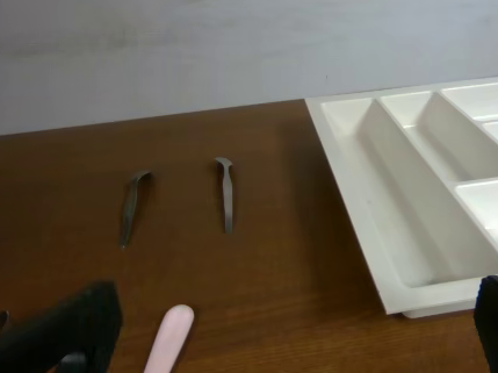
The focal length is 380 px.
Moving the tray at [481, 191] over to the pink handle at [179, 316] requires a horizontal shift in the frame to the left.
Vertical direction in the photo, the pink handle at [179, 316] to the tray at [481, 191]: up.
